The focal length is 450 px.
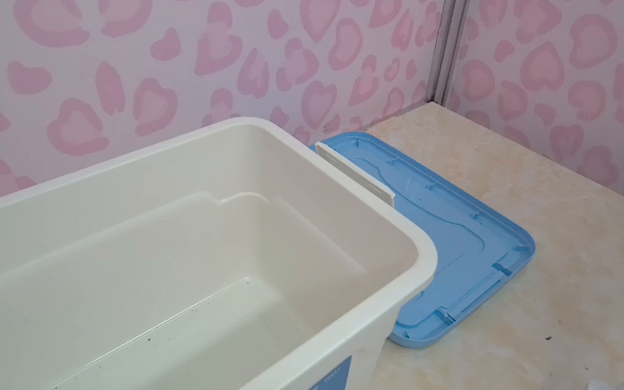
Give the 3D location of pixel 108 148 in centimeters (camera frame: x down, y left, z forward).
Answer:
(-4.9, 23.8, 52.7)

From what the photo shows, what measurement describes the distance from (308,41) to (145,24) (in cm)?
23.5

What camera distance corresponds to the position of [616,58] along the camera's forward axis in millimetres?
665

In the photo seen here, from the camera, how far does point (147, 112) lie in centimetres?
54.0

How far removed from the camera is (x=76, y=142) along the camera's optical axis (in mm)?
500

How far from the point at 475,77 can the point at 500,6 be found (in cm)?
11.9

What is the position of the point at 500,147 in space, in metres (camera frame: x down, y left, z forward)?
(-0.070, -0.307, 0.738)

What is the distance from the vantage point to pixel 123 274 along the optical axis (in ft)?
1.285

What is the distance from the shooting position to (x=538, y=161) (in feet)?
2.328

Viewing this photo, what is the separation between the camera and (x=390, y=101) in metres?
0.833

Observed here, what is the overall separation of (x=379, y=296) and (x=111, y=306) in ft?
0.860

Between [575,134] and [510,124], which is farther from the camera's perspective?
[510,124]

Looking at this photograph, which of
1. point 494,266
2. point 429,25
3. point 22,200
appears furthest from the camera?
point 429,25

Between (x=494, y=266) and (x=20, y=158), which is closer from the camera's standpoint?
(x=20, y=158)

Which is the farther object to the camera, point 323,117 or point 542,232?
point 323,117

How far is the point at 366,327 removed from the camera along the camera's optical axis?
0.245 meters

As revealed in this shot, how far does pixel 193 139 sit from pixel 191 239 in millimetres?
93

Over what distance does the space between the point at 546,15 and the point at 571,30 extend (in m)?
0.045

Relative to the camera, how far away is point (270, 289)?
1.569 ft

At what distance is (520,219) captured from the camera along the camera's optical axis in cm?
59.9

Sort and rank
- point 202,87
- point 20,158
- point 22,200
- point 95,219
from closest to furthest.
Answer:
point 22,200, point 95,219, point 20,158, point 202,87

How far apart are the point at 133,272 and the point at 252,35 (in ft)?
1.089

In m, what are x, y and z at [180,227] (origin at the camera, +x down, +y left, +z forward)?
(0.029, 0.122, 0.413)
